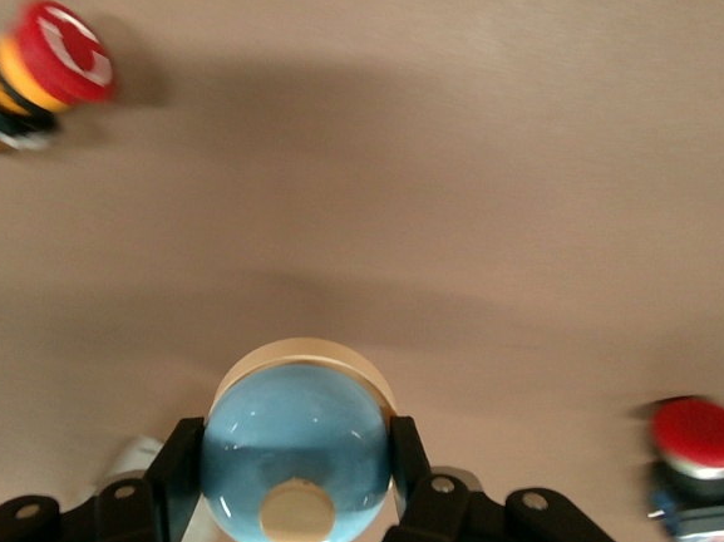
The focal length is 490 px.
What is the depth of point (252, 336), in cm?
24.3
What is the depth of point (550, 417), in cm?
24.3
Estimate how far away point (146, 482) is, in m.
0.12
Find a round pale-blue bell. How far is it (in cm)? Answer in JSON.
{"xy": [296, 454], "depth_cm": 12.8}
